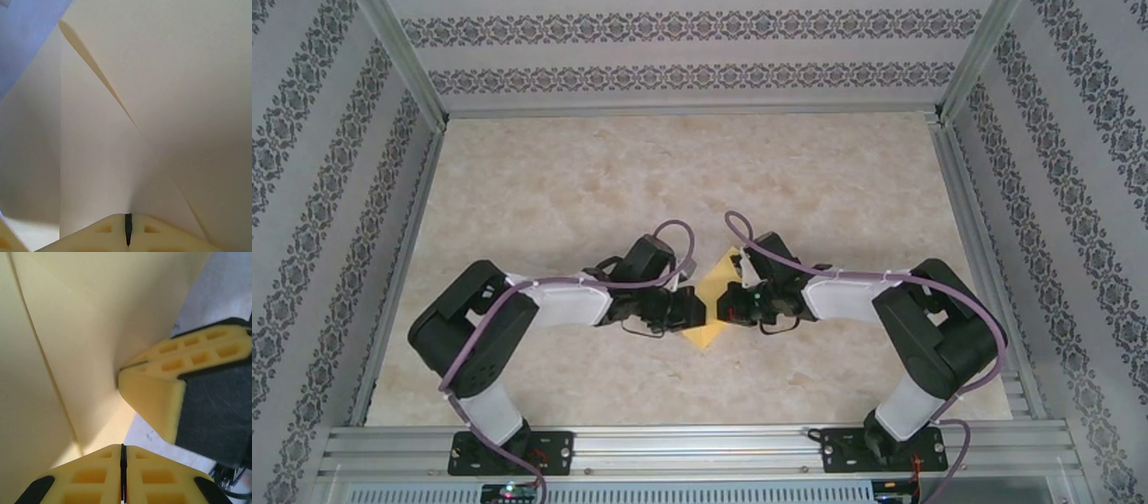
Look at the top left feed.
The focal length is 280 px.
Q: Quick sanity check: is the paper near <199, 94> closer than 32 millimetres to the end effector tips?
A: no
